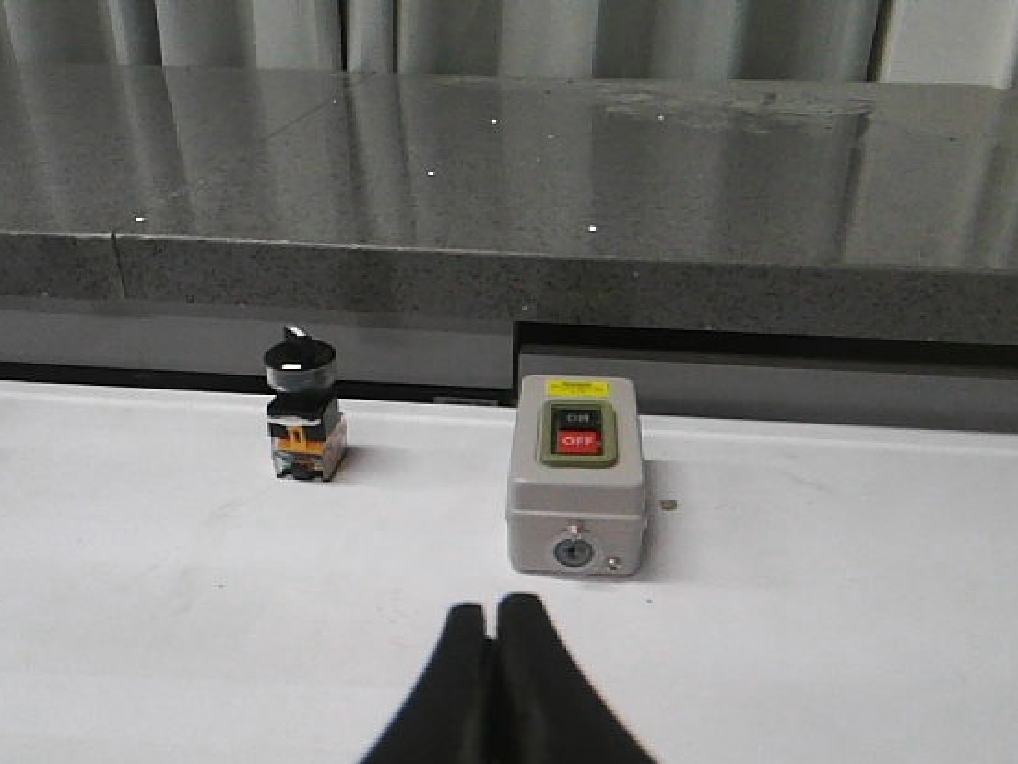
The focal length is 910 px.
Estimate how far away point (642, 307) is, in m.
0.48
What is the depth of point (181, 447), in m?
0.49
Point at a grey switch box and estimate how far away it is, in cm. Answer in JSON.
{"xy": [576, 515], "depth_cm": 37.6}
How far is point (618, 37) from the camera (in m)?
1.04
